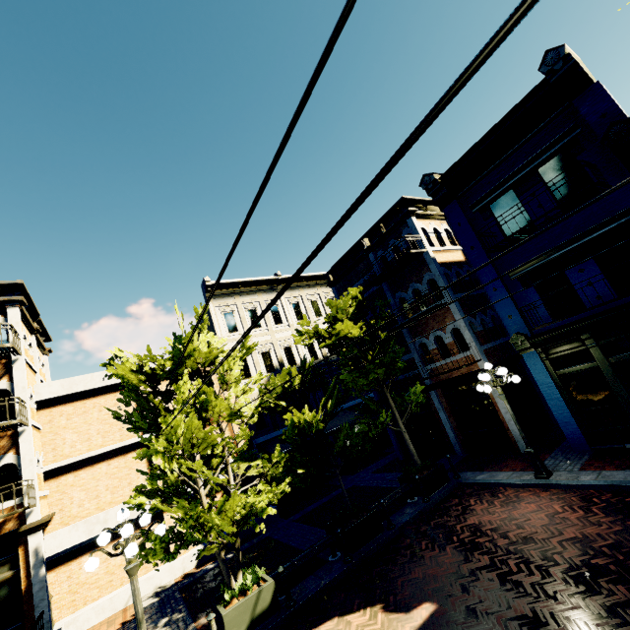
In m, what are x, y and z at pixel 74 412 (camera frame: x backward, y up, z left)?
(-13.53, -4.21, 10.34)

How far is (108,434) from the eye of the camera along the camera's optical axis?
13.8m

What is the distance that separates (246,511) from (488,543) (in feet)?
19.9

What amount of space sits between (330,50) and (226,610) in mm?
10185

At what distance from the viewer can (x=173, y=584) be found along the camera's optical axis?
11945mm

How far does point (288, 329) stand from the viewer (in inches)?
843

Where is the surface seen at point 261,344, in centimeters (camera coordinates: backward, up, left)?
(-2005, -185, 341)

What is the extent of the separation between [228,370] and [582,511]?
984 centimetres

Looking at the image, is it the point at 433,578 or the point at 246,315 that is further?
the point at 246,315

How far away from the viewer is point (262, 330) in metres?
20.7

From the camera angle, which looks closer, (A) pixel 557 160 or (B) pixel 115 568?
(A) pixel 557 160

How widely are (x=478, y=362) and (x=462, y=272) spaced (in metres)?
4.64

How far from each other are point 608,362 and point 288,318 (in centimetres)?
1630

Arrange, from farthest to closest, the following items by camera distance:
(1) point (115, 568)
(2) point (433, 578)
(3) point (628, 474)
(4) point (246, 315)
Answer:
(4) point (246, 315) → (1) point (115, 568) → (3) point (628, 474) → (2) point (433, 578)

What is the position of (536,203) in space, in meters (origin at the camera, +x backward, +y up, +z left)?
(-10.75, 3.81, -7.58)

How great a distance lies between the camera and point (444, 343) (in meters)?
14.8

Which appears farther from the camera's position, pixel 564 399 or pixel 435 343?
pixel 435 343

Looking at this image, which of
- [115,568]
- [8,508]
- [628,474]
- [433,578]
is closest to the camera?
[433,578]

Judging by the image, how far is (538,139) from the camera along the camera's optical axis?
1045 cm

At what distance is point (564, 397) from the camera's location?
10.8m

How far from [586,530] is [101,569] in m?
15.8

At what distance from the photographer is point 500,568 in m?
6.73

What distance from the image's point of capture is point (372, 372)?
1159 centimetres
